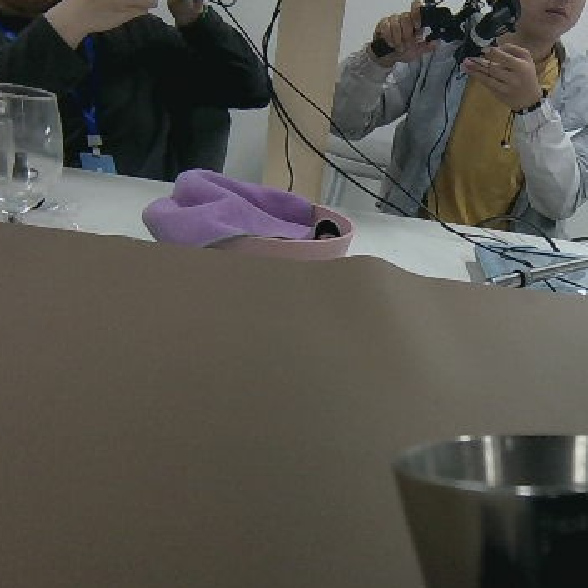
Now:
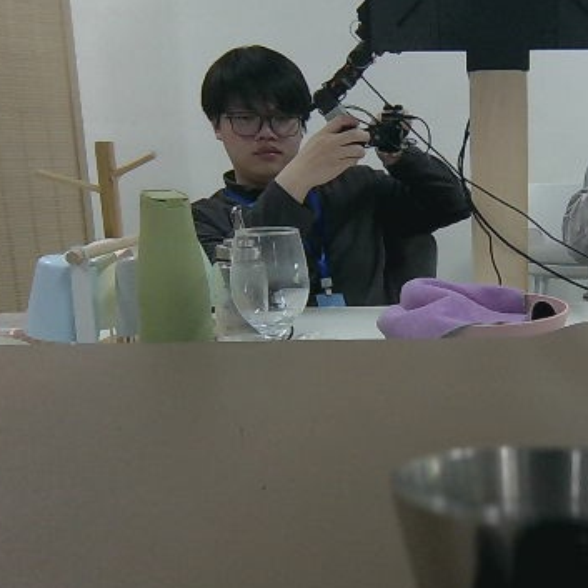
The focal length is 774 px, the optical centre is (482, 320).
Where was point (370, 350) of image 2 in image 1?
[122, 253]
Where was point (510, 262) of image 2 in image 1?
[305, 158]
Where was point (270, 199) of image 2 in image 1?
[36, 37]
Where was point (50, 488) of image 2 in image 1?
out of view
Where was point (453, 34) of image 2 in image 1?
out of view
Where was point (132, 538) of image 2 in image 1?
out of view
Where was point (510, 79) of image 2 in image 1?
out of view
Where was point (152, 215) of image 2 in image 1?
out of view
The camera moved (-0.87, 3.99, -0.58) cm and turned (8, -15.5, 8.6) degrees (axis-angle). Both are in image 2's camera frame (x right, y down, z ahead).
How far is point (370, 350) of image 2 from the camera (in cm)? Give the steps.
Same point in image 1: (122, 253)
Lens distortion: small
Corrected for the turn = (122, 253) rotated by (-8, 15.5, -8.6) degrees = (355, 398)
Disparity in y = 398 - 350 = 48 px
Pixels from centre = 398 - 320 = 78 px
Depth = (focal length × move down - pixels from centre × move ahead) / disparity = (774 × 3.99 - 78 × (-0.58)) / 48 = (3088.26 - (-45.24)) / 48 = 3133.5 / 48 = 65.3 cm
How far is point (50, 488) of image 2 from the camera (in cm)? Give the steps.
Same point in image 1: out of view, so can't triangulate
Estimated depth ≈ 39.6 cm
